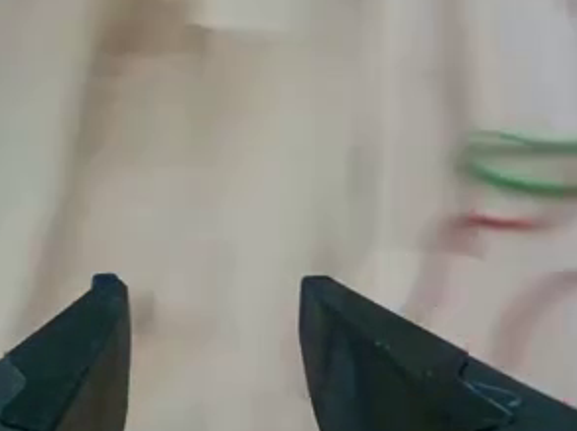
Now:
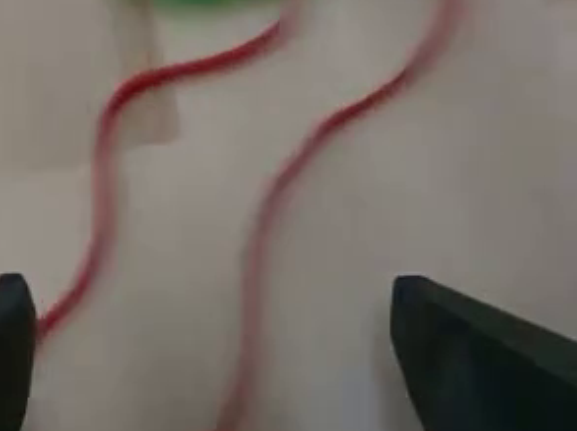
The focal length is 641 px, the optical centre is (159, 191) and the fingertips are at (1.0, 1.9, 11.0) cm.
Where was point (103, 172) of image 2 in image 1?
[435, 260]
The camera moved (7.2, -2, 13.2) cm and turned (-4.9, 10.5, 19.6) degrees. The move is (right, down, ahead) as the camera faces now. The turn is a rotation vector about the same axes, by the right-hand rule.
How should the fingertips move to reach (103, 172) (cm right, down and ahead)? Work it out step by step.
Match in image 1: (435, 260)
Lens distortion: small
With the camera's turn undone = (435, 260) rotated by (4.9, -10.5, -19.6) degrees = (304, 132)
Shift in x = 304 − 103 = 201 px
Pixels from centre = 304 − 159 = 145 px
Depth = (focal length × move right − pixels from centre × move ahead) ÷ shift = (641 × 7.2 − 145 × 13.2) ÷ 201 = (4615.2 − 1914) ÷ 201 = 2701.2 ÷ 201 = 13.4 cm
Right of the camera = (x − centre x) × depth ÷ focal length = (103 − 159) × 13.4 ÷ 641 = -1.2 cm
Down from the camera = (y − centre y) × depth ÷ focal length = (172 − 191) × 13.4 ÷ 641 = -0.4 cm
From the fingertips = (right, down, depth) − fingertips = (-1.2, -0.4, 13.4) − (1.0, 1.9, 11.0) = (-2.2, -2.3, 2.4) cm
If I closed now, would that point be between the fingertips? no
